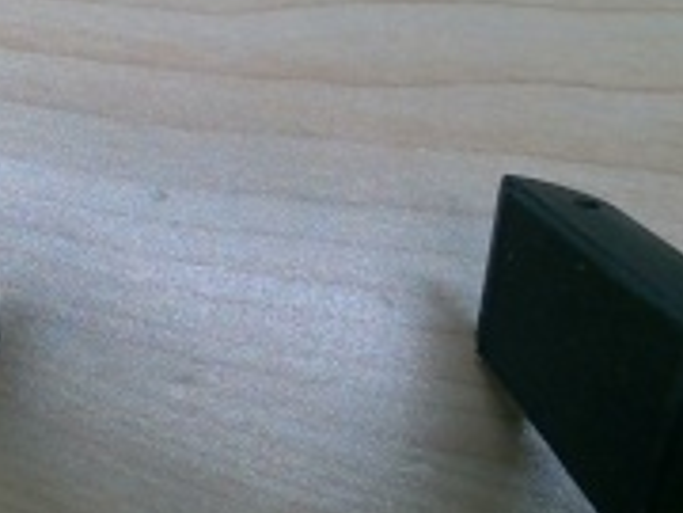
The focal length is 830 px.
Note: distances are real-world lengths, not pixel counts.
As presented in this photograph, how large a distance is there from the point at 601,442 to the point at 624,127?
67 mm

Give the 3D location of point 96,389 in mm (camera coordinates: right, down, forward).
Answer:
(-31, 17, 102)

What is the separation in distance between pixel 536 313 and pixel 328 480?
3.3 cm

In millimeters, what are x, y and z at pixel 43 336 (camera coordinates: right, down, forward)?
(-39, 11, 103)

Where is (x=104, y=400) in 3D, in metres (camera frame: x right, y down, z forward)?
(-0.030, 0.018, 0.101)

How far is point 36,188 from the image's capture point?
11.1cm

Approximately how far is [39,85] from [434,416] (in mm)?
73

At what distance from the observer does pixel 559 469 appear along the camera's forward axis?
11.3 centimetres

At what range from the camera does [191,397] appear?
10.4 centimetres

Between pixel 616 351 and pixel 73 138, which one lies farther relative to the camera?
pixel 73 138

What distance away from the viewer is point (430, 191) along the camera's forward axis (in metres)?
0.123

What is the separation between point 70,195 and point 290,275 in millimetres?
33

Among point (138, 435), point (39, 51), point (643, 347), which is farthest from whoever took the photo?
point (39, 51)

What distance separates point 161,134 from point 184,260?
0.067 feet

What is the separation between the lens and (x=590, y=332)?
0.083m

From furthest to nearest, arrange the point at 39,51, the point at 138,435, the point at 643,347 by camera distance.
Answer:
the point at 39,51
the point at 138,435
the point at 643,347

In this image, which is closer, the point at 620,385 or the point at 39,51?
the point at 620,385

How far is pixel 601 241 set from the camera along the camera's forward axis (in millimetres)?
84

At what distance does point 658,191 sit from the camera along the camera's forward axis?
130mm

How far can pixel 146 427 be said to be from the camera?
0.332ft

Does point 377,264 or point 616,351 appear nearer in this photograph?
point 616,351

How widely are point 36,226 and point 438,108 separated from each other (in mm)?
63

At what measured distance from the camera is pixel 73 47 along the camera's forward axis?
0.122 meters
